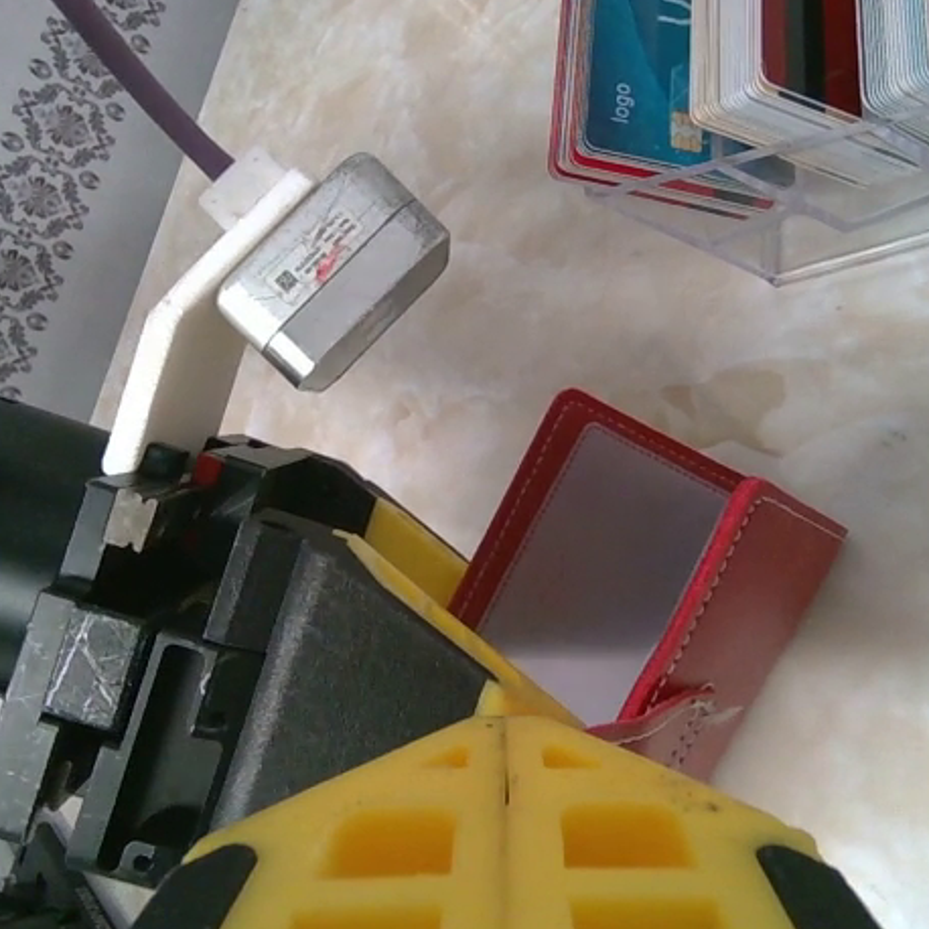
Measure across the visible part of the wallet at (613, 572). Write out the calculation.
Actual span ≈ 7.7 cm
Edge pixels: (497, 513), (777, 656)
Span in pixels = sqrt((777 - 497)^2 + (656 - 513)^2) = 314 px
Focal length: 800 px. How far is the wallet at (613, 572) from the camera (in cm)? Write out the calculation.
Depth = focal length * actual span / span in pixels = 800 * 7.7 / 314 = 19.6 cm
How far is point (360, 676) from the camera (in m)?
0.122
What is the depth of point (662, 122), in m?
0.198
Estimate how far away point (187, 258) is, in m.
0.550
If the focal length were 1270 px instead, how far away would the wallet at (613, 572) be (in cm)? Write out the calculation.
Depth = focal length * actual span / span in pixels = 1270 * 7.7 / 314 = 31.1 cm
